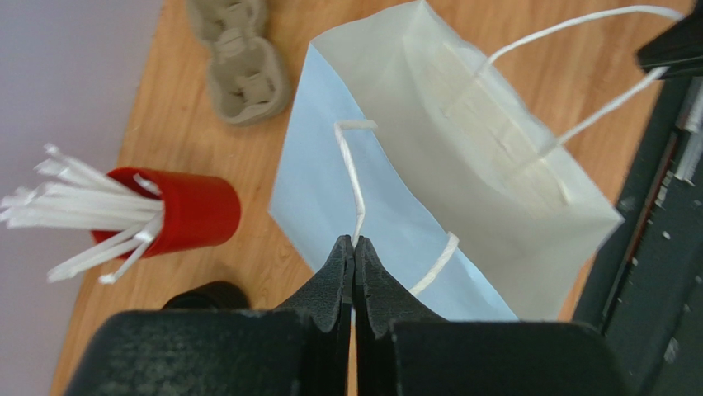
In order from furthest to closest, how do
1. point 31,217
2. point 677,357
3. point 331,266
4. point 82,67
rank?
point 82,67
point 677,357
point 31,217
point 331,266

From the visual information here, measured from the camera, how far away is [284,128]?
513 mm

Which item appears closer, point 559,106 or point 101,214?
point 101,214

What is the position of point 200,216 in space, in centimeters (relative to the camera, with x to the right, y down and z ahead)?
(-19.2, 1.9, 43.5)

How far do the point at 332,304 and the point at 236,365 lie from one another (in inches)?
1.98

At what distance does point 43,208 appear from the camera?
36.0 centimetres

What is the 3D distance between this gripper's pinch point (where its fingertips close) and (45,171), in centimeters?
36.5

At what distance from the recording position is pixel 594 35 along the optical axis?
0.424 meters

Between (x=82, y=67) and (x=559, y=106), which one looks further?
(x=82, y=67)

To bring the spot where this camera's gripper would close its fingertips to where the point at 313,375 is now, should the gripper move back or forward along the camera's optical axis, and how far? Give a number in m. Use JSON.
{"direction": "back", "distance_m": 0.109}

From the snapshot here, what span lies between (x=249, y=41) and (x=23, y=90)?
27.9cm

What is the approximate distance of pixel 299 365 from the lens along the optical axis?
3.2 cm

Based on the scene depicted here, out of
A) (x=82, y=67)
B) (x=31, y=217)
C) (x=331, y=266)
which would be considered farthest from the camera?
(x=82, y=67)

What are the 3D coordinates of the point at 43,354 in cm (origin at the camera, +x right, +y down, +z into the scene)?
(-50.9, 24.8, 57.2)

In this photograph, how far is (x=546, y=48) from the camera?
436mm

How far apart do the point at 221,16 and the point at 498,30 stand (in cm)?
38.3

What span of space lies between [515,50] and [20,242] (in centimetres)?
70.7

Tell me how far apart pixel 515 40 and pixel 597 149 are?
0.552 feet

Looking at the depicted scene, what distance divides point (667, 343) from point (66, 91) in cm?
80.8

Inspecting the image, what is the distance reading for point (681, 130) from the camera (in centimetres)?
40.4

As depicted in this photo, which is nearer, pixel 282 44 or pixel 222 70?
pixel 222 70

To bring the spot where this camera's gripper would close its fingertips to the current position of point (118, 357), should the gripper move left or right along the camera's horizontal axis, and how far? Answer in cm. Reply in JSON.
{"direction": "left", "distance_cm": 1.9}

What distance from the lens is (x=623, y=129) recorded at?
0.416m

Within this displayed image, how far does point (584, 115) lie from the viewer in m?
0.426

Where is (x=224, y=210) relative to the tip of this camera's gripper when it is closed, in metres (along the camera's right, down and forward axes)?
(-0.180, -0.006, 0.337)

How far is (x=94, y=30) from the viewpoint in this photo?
0.483 m

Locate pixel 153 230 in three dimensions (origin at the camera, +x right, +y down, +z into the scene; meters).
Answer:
(-0.216, 0.031, 0.376)
